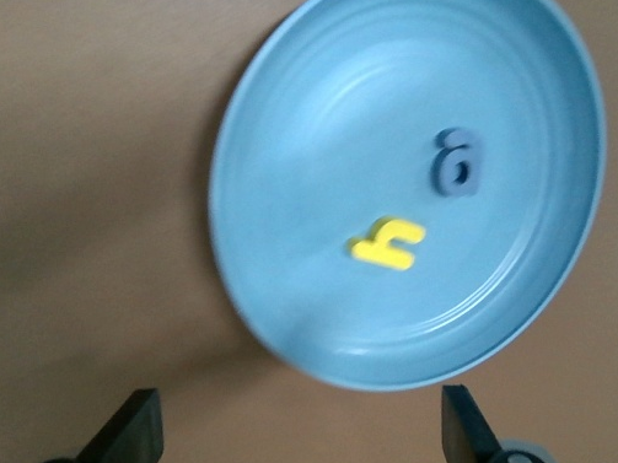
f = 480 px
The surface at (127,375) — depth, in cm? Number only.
21.7
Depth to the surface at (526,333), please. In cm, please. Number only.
28.5
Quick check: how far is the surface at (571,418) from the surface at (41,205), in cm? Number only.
34.5
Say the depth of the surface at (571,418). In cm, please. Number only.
32.1
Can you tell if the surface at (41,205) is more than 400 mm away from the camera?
No
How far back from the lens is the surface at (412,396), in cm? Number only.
27.1
